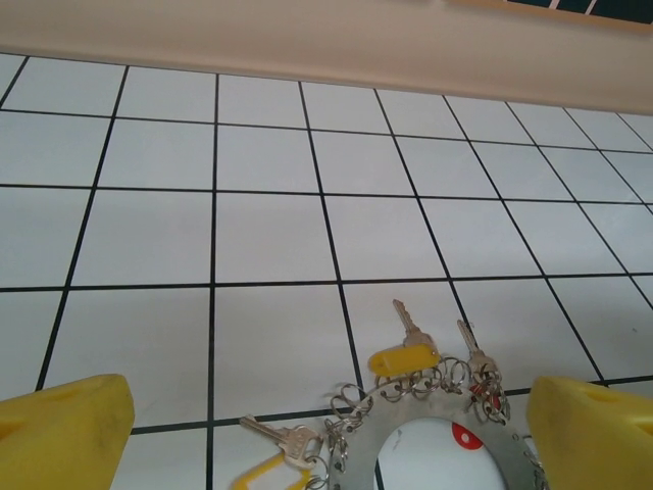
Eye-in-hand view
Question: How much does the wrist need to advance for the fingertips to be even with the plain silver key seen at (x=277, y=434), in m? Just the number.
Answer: 0.103

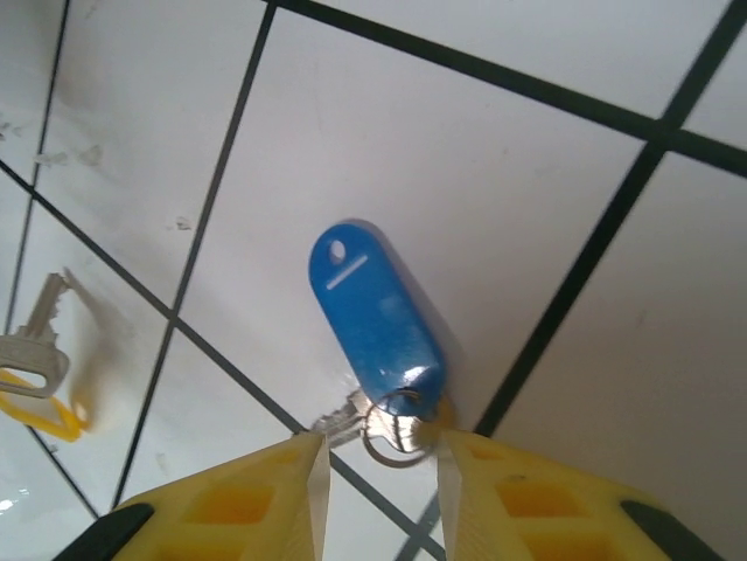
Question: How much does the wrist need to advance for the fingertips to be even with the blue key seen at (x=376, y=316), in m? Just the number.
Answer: 0.025

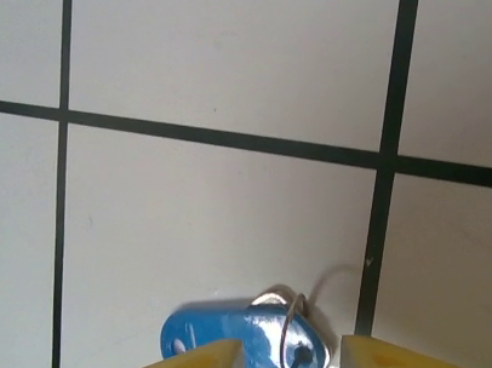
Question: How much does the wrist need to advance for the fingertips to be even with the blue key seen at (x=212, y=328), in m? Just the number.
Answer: 0.027

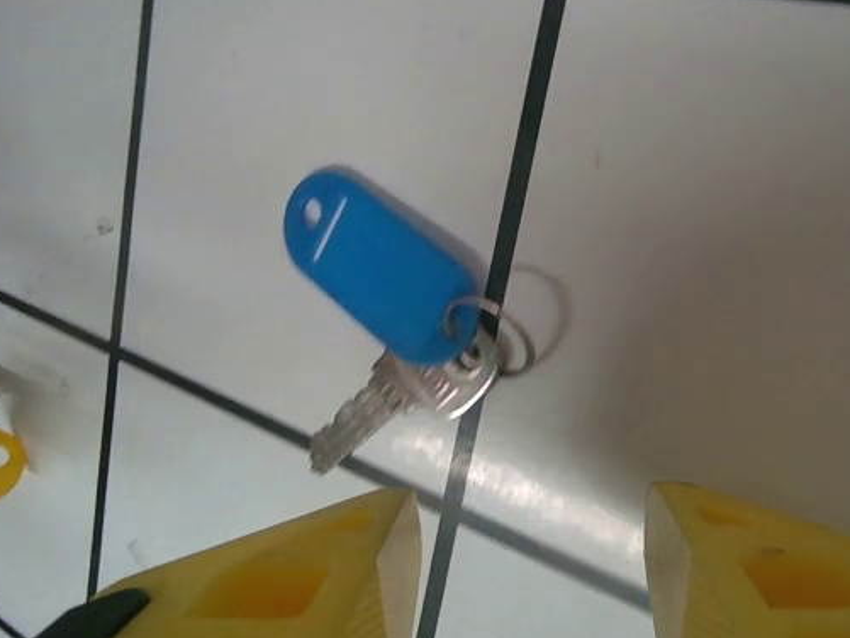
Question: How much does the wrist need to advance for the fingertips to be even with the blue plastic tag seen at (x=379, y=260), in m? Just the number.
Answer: 0.047

